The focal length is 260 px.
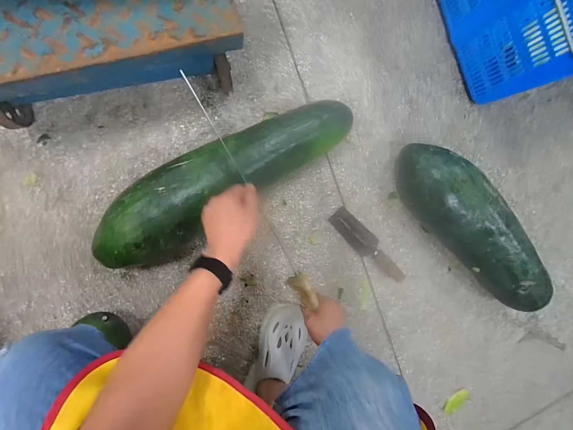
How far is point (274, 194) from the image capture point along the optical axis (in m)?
0.65

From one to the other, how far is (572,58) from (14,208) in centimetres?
115.1

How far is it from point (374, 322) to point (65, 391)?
2.170 feet

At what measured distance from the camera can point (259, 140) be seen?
0.52 m

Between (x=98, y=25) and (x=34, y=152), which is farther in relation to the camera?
(x=34, y=152)

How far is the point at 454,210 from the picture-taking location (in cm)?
60.1

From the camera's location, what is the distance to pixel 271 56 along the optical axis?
63.3 centimetres

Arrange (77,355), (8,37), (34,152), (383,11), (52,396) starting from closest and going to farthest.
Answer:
(52,396) → (77,355) → (8,37) → (34,152) → (383,11)

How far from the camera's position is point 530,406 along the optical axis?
807 mm

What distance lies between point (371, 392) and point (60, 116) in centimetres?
74.2

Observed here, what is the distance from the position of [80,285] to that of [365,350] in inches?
28.34

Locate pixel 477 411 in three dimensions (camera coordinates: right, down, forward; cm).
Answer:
(55.5, 57.2, 76.9)

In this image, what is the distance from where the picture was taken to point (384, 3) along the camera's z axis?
0.67m

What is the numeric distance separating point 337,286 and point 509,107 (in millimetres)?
697

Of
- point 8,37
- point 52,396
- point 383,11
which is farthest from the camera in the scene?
point 383,11

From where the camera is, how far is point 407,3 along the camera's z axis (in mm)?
679

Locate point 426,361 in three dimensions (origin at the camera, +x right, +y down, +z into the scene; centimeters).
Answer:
(39.9, 41.8, 75.4)

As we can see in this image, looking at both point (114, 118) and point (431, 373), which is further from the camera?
point (431, 373)

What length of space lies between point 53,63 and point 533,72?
90.5cm

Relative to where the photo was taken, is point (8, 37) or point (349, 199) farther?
point (349, 199)

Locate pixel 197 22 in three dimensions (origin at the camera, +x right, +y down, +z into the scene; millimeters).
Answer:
(-145, -313, 428)

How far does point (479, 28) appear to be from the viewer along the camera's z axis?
2.063 ft

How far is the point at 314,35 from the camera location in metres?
0.65
